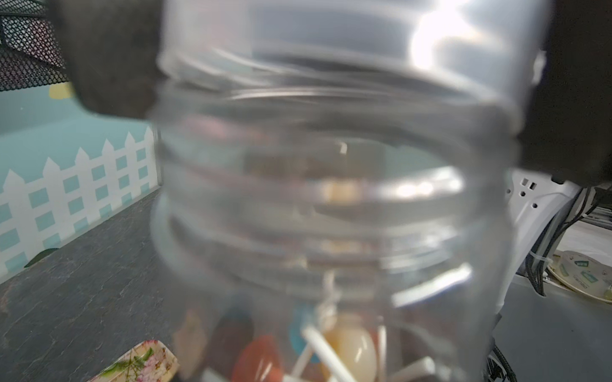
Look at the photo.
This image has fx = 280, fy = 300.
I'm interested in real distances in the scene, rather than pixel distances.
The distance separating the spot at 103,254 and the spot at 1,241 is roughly 15.3 cm.
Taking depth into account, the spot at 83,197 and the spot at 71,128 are 15.2 cm apart.
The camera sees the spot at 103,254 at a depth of 60.8 cm.
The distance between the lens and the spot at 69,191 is 64.6 cm.
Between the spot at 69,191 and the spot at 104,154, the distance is 10.2 cm.
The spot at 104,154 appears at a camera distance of 69.6 cm.
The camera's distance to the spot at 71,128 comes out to 61.0 cm.
